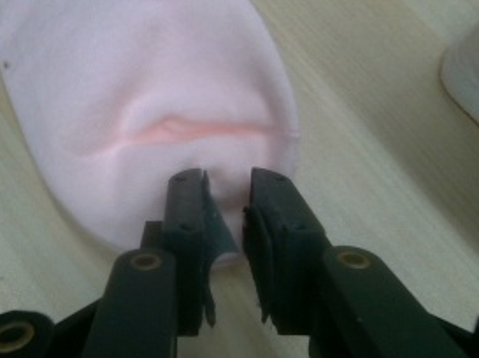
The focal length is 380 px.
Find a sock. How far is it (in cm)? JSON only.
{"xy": [148, 88], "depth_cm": 11.2}
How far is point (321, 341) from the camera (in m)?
0.067
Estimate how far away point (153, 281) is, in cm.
6.2
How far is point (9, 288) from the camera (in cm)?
12.2
